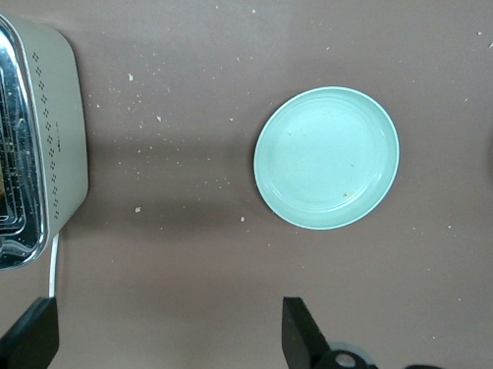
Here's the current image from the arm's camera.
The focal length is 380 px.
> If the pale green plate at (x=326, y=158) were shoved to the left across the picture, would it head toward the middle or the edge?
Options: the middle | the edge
the middle
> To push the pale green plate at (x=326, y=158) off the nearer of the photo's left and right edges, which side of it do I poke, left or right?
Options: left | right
left
